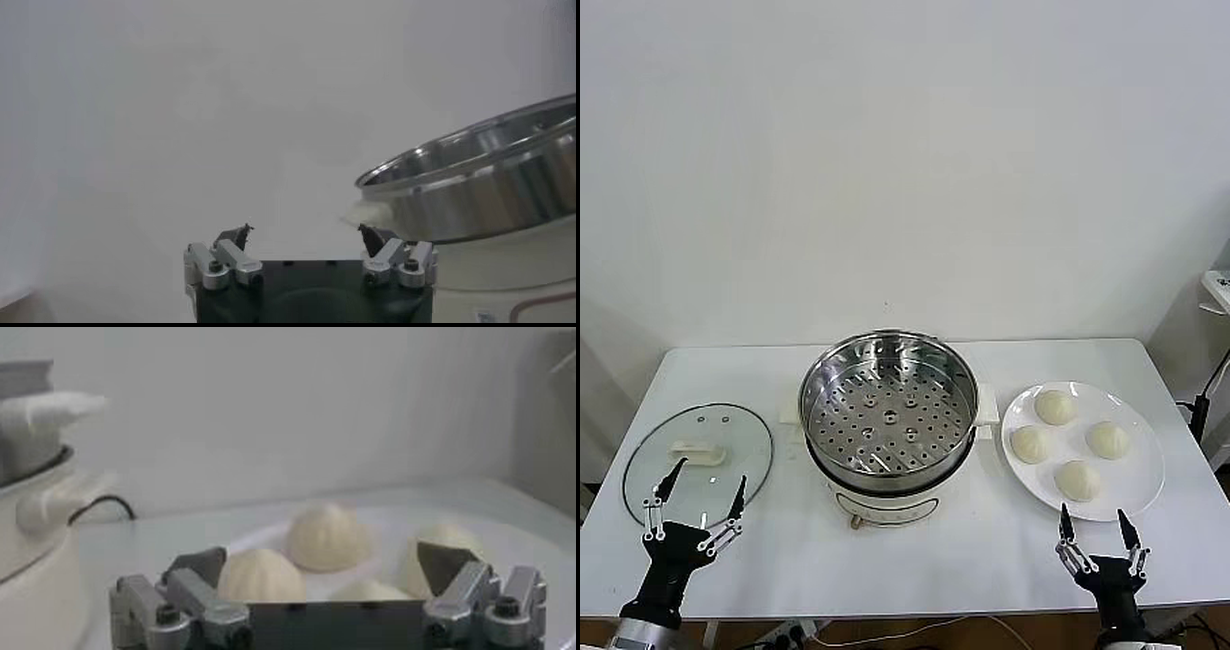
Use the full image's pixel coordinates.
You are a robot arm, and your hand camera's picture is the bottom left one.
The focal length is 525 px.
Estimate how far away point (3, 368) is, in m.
0.336
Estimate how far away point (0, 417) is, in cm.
33.1
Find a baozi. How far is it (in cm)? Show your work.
Pixel: (330, 536)
Endpoints: (286, 539), (371, 539)
Span in pixels = 371 - 286 = 85 px
Physical span ≈ 8.6 cm
Depth = focal length * physical span / span in pixels = 525 * 8.6 / 85 = 53.1 cm
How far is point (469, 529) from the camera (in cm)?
55.9
